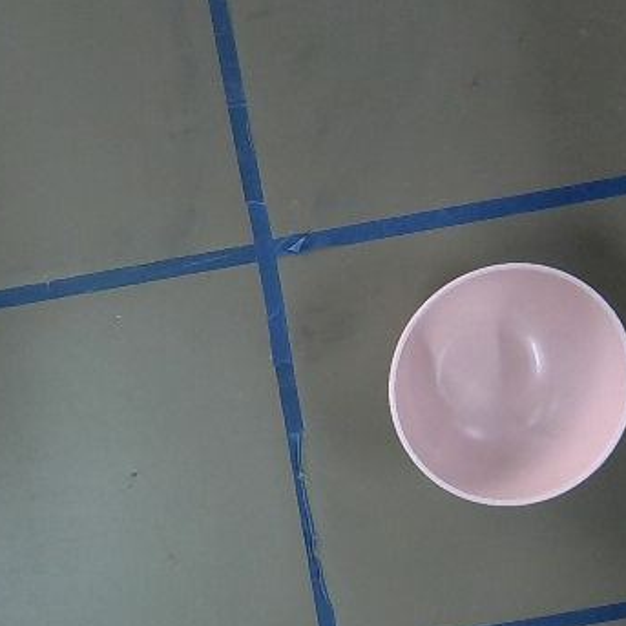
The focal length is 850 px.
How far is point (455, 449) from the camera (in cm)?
45.1
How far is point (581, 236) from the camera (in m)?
0.454
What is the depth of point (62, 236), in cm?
45.0
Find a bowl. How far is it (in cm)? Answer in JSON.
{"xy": [513, 380], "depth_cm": 46.1}
